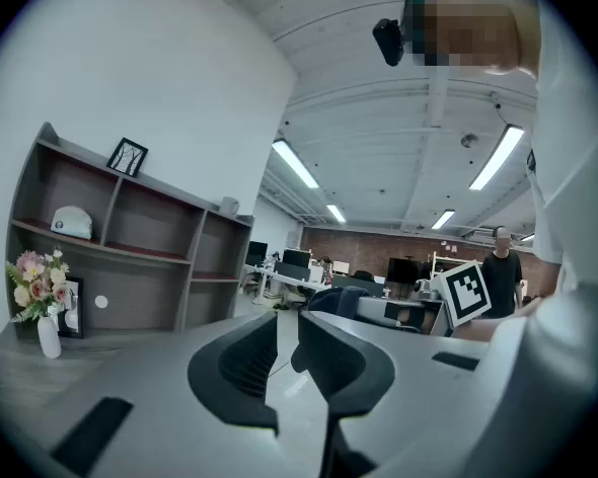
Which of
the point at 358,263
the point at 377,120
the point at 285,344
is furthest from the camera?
the point at 358,263

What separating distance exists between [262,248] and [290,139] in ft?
8.402

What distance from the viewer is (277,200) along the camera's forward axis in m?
4.447

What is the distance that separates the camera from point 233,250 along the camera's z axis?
0.768 metres

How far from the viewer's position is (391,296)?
15.137ft

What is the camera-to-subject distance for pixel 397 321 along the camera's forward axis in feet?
0.534

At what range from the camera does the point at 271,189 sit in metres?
4.044

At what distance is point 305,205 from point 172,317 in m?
4.203

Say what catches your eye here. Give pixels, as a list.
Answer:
- shelf [121, 238]

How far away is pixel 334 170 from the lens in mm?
2668

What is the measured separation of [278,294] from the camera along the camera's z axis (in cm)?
341.5

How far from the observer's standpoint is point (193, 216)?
567 mm

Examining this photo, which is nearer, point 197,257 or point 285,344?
point 197,257

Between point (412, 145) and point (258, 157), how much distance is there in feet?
6.890

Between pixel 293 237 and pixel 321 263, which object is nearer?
pixel 321 263

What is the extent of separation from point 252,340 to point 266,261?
139.84 inches

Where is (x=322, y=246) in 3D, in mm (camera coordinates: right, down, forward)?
(880, 283, 5585)

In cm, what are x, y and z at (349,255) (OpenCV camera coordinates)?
(173.9, 58.5, 515.0)
